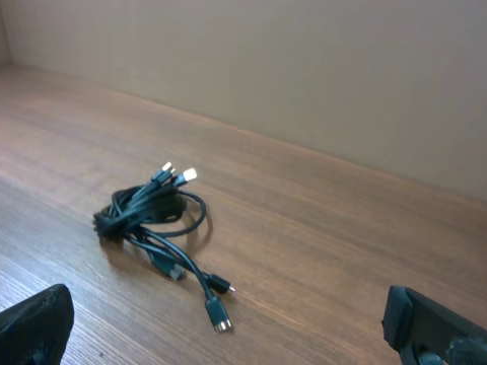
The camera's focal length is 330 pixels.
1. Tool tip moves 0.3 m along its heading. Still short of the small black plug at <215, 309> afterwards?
No.
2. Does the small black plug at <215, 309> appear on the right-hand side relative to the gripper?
No.
